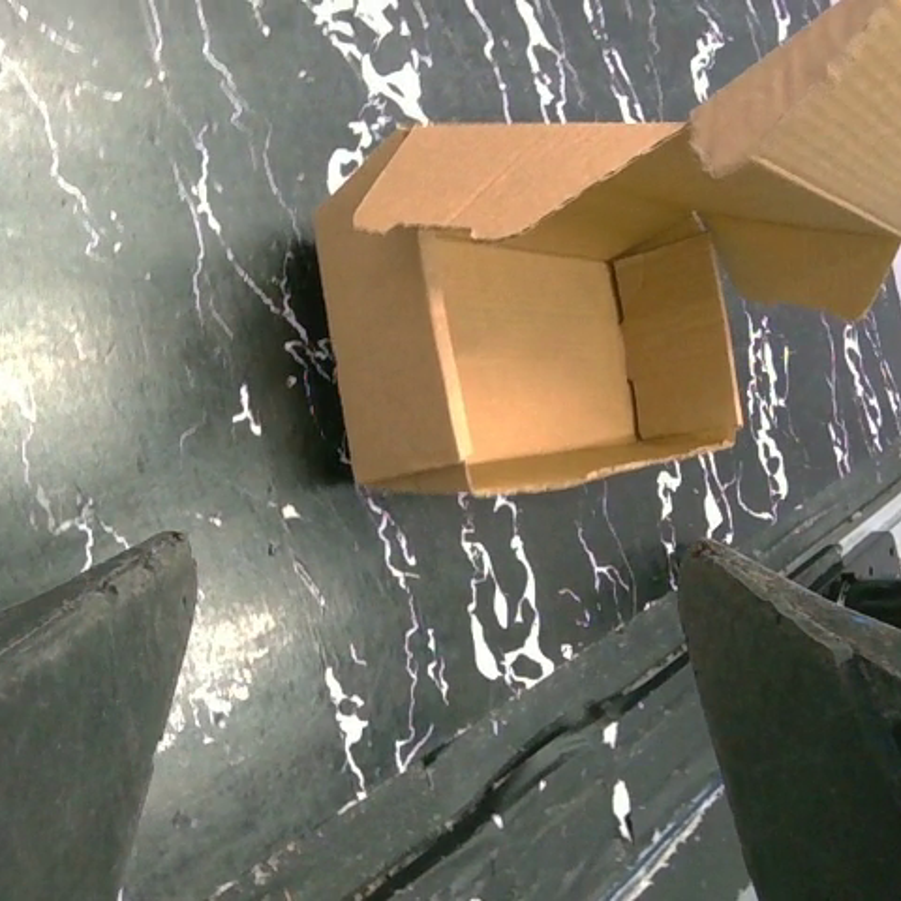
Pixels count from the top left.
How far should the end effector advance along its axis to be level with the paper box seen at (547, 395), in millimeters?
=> 150 mm in the pointing direction.
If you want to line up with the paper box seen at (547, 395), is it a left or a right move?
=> It's right for the paper box seen at (547, 395).
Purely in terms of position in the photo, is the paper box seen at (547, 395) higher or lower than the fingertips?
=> In the photo, the paper box seen at (547, 395) appears higher than the fingertips.
